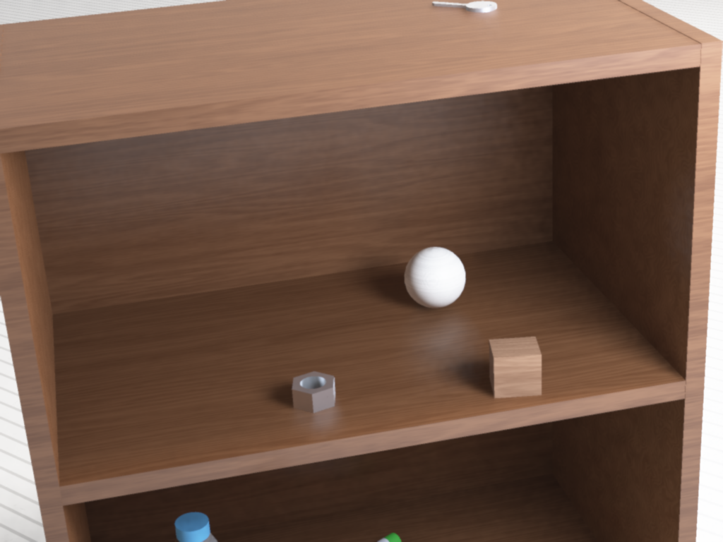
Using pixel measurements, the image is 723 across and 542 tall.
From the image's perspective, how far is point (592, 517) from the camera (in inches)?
52.08

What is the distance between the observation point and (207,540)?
1.195 meters

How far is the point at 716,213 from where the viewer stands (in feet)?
6.897

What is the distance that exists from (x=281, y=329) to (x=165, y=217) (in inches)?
6.06

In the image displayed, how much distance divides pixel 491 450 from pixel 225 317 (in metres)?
0.354

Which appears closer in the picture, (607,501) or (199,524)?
(199,524)

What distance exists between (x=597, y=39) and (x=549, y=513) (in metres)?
0.572

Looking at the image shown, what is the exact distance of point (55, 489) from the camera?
96.4cm

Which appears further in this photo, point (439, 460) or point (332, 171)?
point (439, 460)

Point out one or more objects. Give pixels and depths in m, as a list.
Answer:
- block (515, 367): 1.034 m
- ball (435, 277): 1.165 m

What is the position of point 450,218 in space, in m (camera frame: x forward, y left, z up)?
(1.285, -0.086, 0.050)

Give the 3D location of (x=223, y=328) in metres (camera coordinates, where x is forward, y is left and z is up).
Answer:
(1.184, 0.122, -0.051)

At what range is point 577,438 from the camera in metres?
1.332

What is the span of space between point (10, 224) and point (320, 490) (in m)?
0.585

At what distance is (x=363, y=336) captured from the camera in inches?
45.41

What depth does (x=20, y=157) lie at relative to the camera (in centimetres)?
109.1

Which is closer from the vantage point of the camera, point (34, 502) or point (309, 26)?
point (309, 26)

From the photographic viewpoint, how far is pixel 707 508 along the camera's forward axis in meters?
1.383
